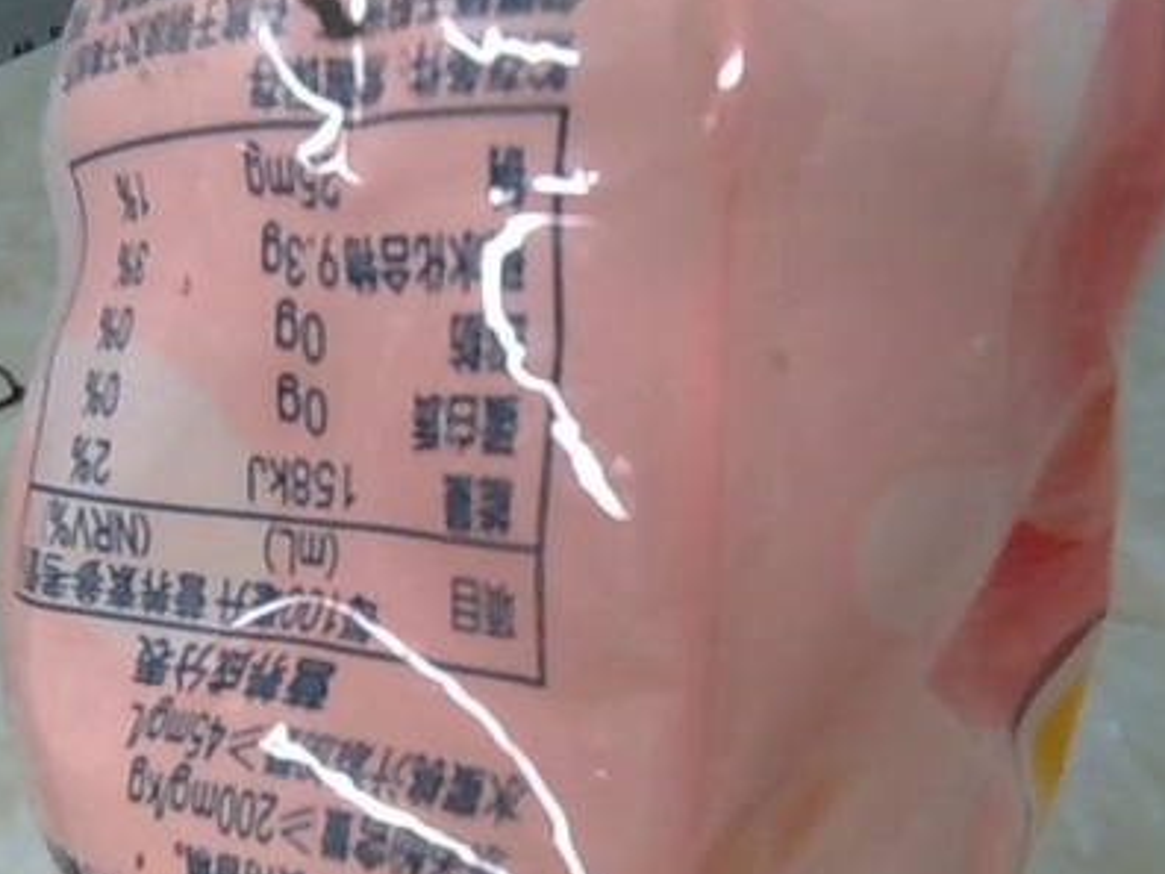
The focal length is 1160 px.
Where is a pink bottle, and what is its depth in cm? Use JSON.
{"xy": [563, 492], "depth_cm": 5.6}
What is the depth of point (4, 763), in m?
0.37
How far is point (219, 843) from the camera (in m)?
0.06
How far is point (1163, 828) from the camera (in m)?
0.35
